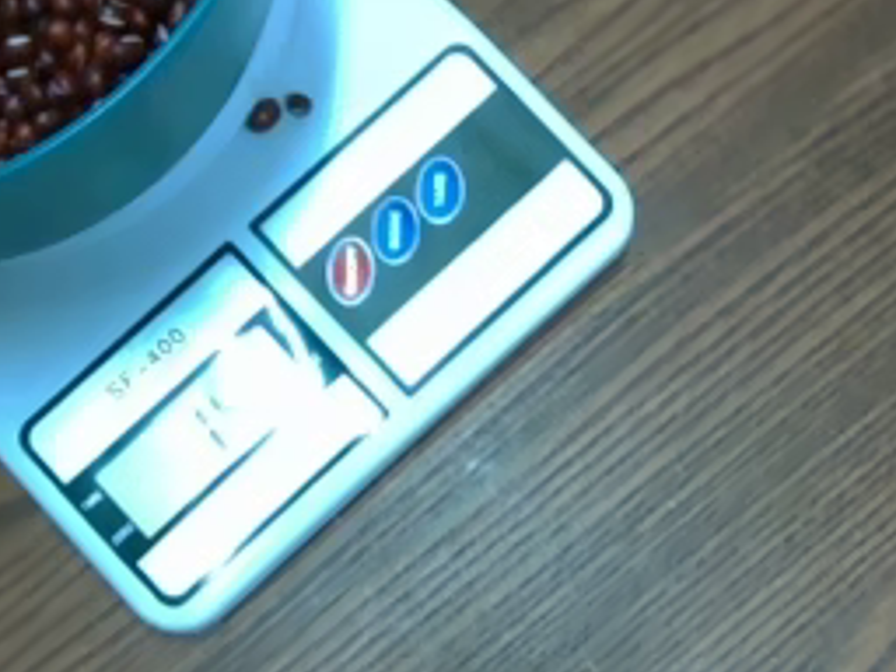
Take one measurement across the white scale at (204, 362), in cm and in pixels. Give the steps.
Physical span ≈ 15.2 cm
Edges: (7, 469), (486, 38)
Span in pixels = √((486 - 7)² + (469 - 38)²) = 644 px
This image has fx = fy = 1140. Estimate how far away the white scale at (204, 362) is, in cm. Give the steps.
Distance from the camera = focal length · physical span / span in pixels = 1140 · 15.2 / 644 = 26.9 cm
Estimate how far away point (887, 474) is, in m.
0.266
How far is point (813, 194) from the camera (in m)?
0.279
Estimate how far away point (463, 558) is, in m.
0.271
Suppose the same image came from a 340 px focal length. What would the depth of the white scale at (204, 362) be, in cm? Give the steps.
Distance from the camera = focal length · physical span / span in pixels = 340 · 15.2 / 644 = 8.0 cm
